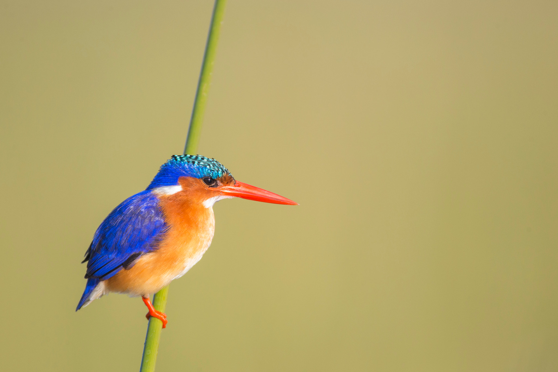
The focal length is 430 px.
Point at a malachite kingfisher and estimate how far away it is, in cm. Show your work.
Pixel: (161, 230)
Edge pixels: (76, 309), (228, 171)
Apparent size = √((228 − 76)² + (309 − 171)²) = 205 px
True size ≈ 8.8 cm
Depth = focal length × true size ÷ apparent size = 430 × 8.8 ÷ 205 = 18.5 cm
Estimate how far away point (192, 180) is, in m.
0.194
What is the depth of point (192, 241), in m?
0.188
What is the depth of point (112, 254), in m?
0.174
